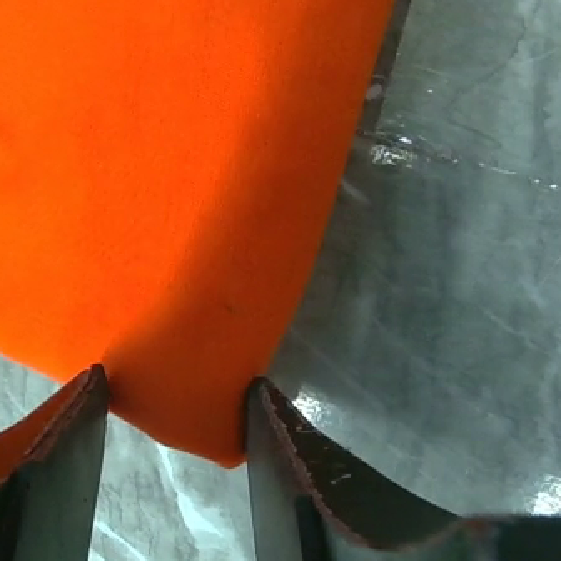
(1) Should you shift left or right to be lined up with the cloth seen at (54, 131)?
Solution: Left
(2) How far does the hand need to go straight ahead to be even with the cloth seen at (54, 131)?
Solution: Roughly 4.8 centimeters
